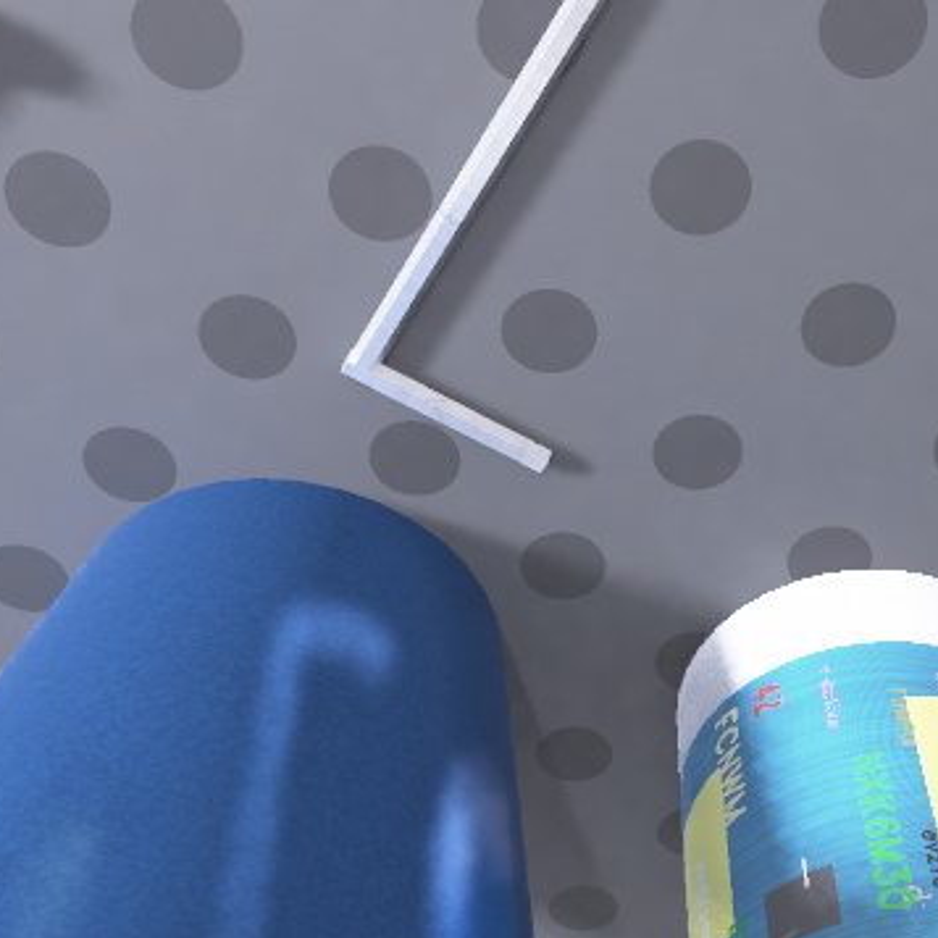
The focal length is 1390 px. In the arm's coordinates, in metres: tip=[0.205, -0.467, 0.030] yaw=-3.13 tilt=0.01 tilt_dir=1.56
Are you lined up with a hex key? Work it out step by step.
Hex key: pixel (450, 229)
Spot straight below the gripper: (552, 305)
Offset right in the picture ≈ -0.011 m
Offset up in the picture ≈ 0.012 m
Picture right, in the arm's axes = (cos(yaw), sin(yaw)) = (cos(-3.13), sin(-3.13)) = (-1.000, -0.012)
Picture up, in the arm's axes = (-sin(yaw), cos(yaw)) = (0.012, -1.000)
Move = offset right × picture right + offset up × picture up = -0.011 × (-1.000, -0.012) + 0.012 × (0.012, -1.000) = (0.011, -0.012) m
New position = tip + move = (0.205, -0.467) + (0.011, -0.012) = (0.216, -0.479) m
Length of the move = √(0.011² + (-0.012)²) = 0.016 m
Lined up (within 0.02 m)? 0.016 < 0.02, so yes
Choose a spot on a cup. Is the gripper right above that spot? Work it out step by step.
Cup: pixel (229, 747)
Spot straight below the gripper: (552, 305)
Offset right in the picture ≈ -0.031 m
Offset up in the picture ≈ -0.019 m
Picture right, in the arm's axes = (cos(yaw), sin(yaw)) = (cos(-3.13), sin(-3.13)) = (-1.000, -0.012)
Picture up, in the arm's axes = (-sin(yaw), cos(yaw)) = (0.012, -1.000)
Move = offset right × picture right + offset up × picture up = -0.031 × (-1.000, -0.012) + (-0.019) × (0.012, -1.000) = (0.031, 0.019) m
New position = tip + move = (0.205, -0.467) + (0.031, 0.019) = (0.236, -0.448) m
Length of the move = √(0.031² + 0.019²) = 0.036 m
Lined up (within 0.02 m)? 0.036 ≥ 0.02, so no
